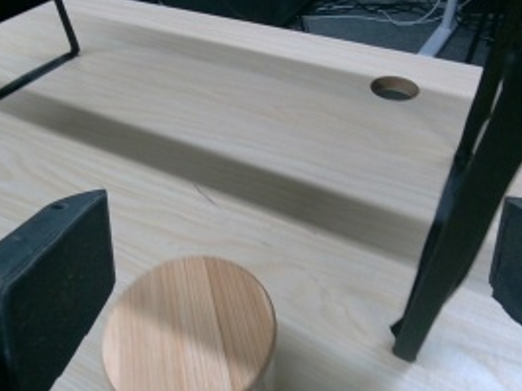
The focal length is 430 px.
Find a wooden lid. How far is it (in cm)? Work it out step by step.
Location: (190, 323)
Edge pixels: (104, 335), (274, 335)
Span in pixels = 274 - 104 = 170 px
True span: about 6.5 cm
Distance = focal length * true span / span in pixels = 430 * 6.5 / 170 = 16.4 cm
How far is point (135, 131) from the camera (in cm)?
40.1
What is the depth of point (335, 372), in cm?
23.3
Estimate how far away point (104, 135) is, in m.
0.40
